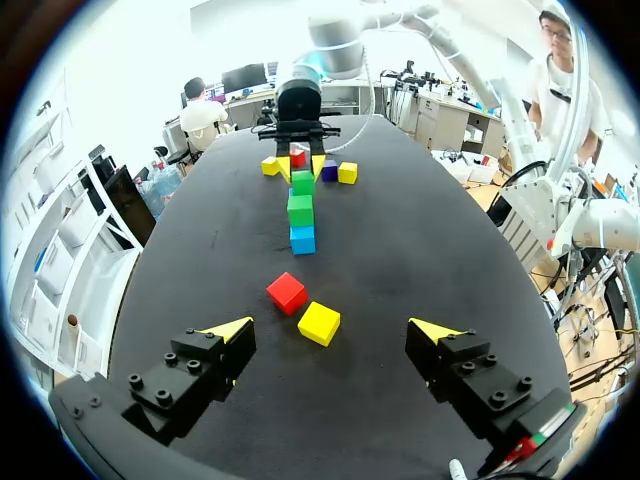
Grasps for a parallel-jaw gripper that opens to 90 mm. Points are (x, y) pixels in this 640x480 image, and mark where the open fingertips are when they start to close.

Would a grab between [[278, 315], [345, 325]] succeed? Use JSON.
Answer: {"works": false, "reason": "blocked"}

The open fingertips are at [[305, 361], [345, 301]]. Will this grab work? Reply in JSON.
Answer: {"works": true}

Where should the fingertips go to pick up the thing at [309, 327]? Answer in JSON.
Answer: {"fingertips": [[298, 316], [344, 338]]}

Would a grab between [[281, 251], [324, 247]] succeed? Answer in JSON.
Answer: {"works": false, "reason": "misses"}

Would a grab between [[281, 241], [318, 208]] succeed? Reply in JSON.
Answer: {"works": true}

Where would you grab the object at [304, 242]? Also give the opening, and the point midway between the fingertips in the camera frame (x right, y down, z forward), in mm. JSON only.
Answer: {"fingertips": [[283, 227], [322, 223]], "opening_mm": 52, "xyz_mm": [-36, -25, 278]}

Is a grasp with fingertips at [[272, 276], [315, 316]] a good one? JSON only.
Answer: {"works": false, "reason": "blocked"}

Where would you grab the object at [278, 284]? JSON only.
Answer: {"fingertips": [[270, 316], [307, 279]]}

